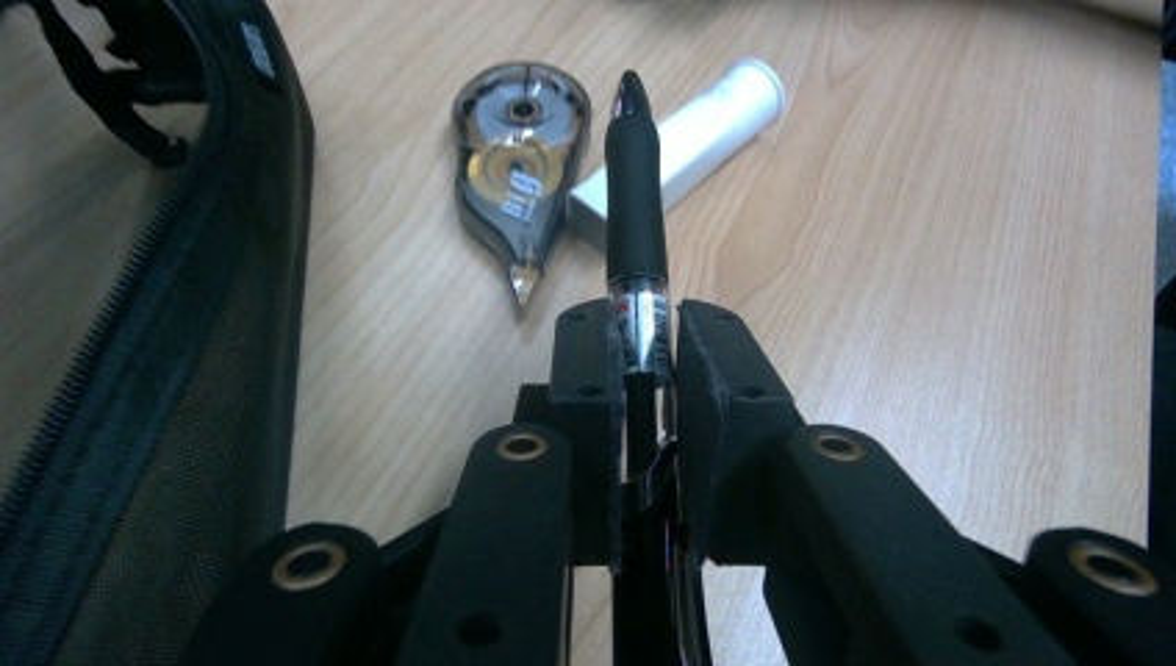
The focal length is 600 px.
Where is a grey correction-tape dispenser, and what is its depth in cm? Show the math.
Pixel: (514, 159)
Edges: (458, 167), (564, 198)
Size in pixels = sqrt((564 - 458)^2 + (198 - 167)^2) = 110 px
Actual size ≈ 3.7 cm
Distance from the camera = focal length * actual size / size in pixels = 600 * 3.7 / 110 = 20.2 cm
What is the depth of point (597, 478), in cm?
8.0
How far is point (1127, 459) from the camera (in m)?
0.172
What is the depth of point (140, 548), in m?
0.090
